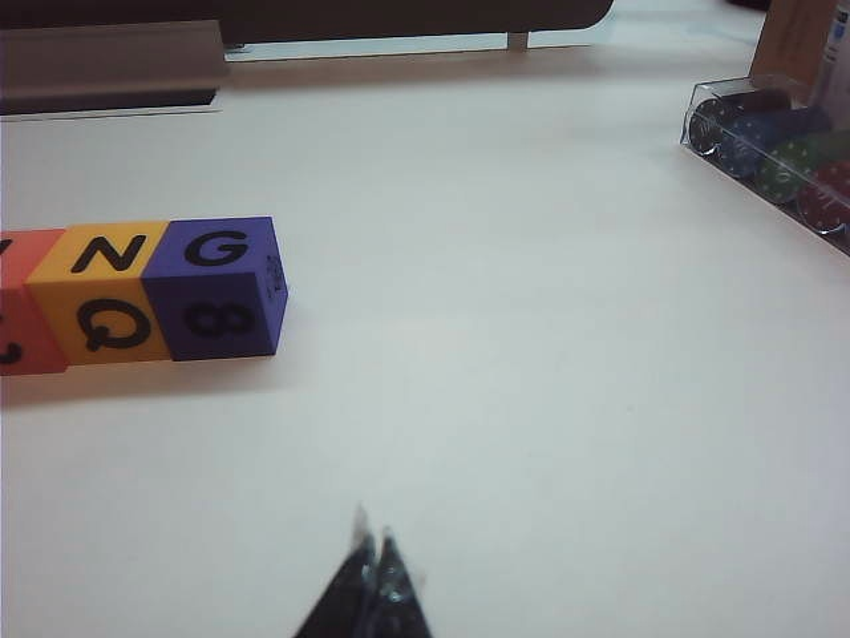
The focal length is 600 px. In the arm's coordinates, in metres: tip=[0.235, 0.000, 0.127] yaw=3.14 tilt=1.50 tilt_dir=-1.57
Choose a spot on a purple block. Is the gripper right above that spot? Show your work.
Purple block: pixel (214, 282)
Spot straight below the gripper: below the picture
Error right in the picture: about -0.094 m
Error up in the picture: about 0.172 m
Picture right, in the arm's axes = (cos(yaw), sin(yaw)) = (cos(3.14), sin(3.14)) = (-1.000, 0.002)
Picture up, in the arm's axes = (-sin(yaw), cos(yaw)) = (-0.002, -1.000)
Move = error right * picture right + error up * picture up = -0.094 * (-1.000, 0.002) + 0.172 * (-0.002, -1.000) = (0.094, -0.172) m
New position = tip + move = (0.235, 0.000) + (0.094, -0.172) = (0.329, -0.172) m
Length of the move = sqrt(0.094^2 + (-0.172)^2) = 0.196 m
Lined up (within 0.02 m)? 0.196 >= 0.02, so no
